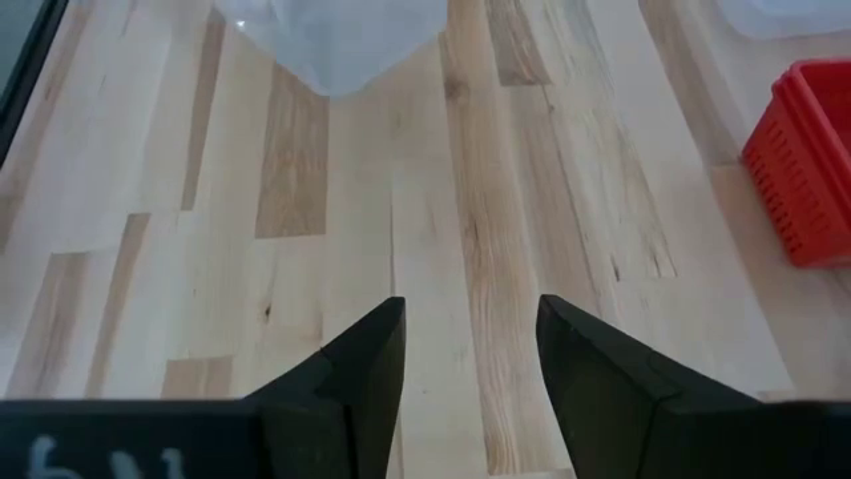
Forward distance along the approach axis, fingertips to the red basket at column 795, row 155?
Approx. 154 mm
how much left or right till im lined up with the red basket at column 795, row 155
198 mm to the right
